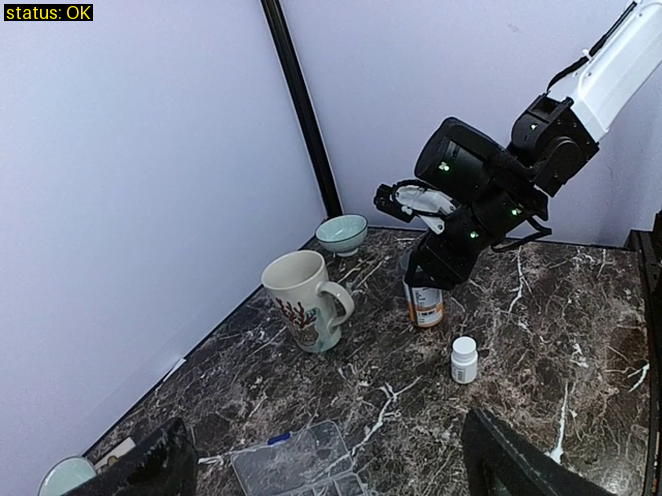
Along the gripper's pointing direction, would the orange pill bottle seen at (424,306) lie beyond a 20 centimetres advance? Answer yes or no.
Yes.

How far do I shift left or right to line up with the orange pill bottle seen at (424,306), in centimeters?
Right by 13.9 centimetres.

